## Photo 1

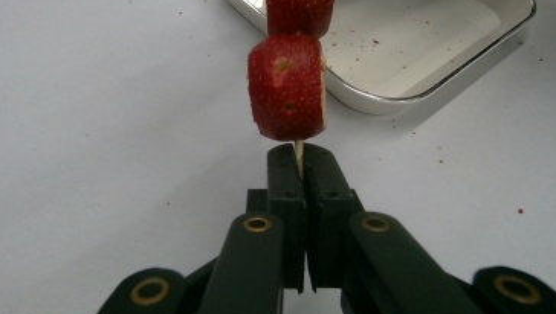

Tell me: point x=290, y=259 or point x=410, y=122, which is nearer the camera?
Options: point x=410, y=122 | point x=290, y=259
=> point x=290, y=259
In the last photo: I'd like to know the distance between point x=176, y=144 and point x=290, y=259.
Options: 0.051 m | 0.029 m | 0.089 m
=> 0.089 m
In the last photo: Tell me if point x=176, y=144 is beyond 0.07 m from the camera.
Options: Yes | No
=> Yes
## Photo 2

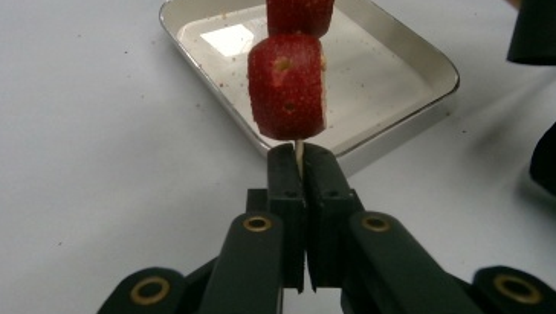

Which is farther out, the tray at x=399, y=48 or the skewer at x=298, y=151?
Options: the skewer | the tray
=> the tray
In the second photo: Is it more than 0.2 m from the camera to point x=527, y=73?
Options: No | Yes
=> Yes
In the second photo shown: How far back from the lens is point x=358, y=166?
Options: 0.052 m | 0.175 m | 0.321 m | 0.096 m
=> 0.175 m
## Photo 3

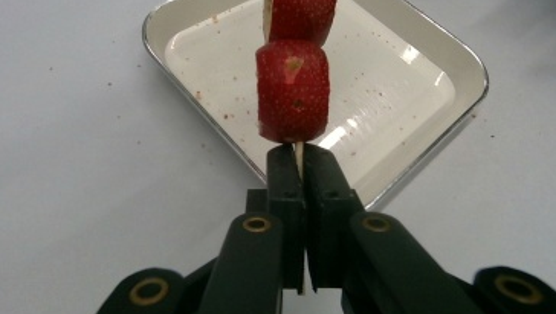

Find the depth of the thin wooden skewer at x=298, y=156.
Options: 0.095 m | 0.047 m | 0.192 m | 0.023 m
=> 0.095 m
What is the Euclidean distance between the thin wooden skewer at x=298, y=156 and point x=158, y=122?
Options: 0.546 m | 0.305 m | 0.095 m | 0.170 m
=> 0.095 m
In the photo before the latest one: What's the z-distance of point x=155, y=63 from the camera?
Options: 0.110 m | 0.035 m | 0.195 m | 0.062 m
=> 0.195 m
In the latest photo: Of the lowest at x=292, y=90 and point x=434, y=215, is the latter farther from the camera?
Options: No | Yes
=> Yes
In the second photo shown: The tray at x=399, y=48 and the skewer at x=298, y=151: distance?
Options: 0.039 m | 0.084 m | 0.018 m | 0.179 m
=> 0.179 m
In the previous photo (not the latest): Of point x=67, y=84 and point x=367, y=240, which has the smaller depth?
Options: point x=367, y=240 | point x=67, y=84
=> point x=367, y=240
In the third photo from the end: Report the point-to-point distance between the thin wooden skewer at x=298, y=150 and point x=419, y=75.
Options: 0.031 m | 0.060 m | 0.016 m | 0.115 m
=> 0.115 m
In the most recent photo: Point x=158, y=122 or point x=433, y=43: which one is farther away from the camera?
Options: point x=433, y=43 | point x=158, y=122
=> point x=433, y=43
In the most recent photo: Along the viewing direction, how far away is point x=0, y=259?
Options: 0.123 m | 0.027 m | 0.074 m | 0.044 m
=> 0.123 m
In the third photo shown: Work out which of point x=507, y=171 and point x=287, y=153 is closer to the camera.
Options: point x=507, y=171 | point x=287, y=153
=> point x=287, y=153
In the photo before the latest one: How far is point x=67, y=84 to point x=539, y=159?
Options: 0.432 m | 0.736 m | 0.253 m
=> 0.253 m
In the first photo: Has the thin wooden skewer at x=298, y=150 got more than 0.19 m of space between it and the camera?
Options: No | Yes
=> No
